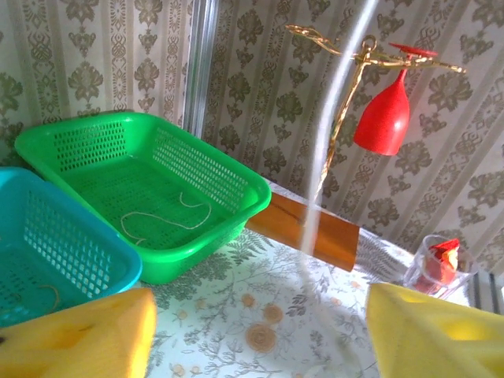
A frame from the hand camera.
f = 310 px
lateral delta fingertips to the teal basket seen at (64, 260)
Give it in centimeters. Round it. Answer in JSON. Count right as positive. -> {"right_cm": -24}
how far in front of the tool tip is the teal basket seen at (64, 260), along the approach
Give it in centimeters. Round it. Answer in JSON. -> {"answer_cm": 23}
